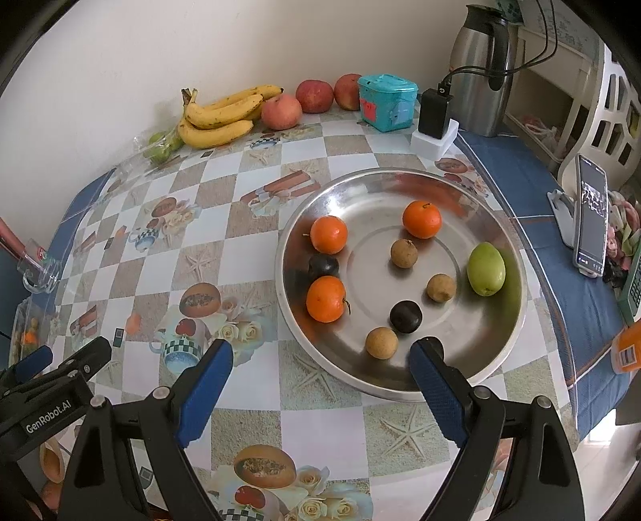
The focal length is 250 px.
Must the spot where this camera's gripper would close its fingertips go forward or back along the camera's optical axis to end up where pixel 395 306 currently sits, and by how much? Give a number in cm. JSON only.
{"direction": "forward", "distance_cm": 6.3}

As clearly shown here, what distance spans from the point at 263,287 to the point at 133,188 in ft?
1.303

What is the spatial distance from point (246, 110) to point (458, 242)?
39.8 cm

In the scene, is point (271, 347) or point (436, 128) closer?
point (271, 347)

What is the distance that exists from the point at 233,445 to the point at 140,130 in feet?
2.299

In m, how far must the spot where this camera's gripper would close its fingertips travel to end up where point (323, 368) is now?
0.042

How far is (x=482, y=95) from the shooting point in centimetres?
28.1

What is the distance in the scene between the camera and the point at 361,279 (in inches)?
8.92

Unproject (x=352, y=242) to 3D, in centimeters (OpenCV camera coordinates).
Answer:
(3.3, -3.4, 24.6)

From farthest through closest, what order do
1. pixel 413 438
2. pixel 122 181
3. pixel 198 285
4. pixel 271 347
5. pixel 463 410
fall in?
pixel 122 181
pixel 198 285
pixel 271 347
pixel 413 438
pixel 463 410

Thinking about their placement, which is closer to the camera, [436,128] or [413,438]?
[413,438]

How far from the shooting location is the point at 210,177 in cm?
33.5

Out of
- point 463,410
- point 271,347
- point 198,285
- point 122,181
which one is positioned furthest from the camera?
point 122,181

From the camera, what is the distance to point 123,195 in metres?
0.369

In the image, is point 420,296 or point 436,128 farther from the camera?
point 436,128

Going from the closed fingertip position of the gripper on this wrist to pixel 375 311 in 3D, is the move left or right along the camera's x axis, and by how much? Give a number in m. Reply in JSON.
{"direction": "right", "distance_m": 0.048}

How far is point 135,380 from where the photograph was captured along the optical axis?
0.650 ft

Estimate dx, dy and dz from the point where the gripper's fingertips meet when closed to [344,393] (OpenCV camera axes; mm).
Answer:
(19, 57, 51)

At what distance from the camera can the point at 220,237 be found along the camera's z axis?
0.274m

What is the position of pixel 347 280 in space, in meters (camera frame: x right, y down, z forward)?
(0.027, 0.005, 0.227)

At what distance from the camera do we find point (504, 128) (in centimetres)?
34.8

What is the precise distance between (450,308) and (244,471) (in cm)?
23.1

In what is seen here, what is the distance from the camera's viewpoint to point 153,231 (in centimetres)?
30.3

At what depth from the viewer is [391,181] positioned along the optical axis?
0.252 metres

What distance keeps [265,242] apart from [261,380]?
14.3 centimetres

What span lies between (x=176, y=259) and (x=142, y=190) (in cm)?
23.6

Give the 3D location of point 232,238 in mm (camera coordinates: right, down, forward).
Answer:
(-101, -43, 271)
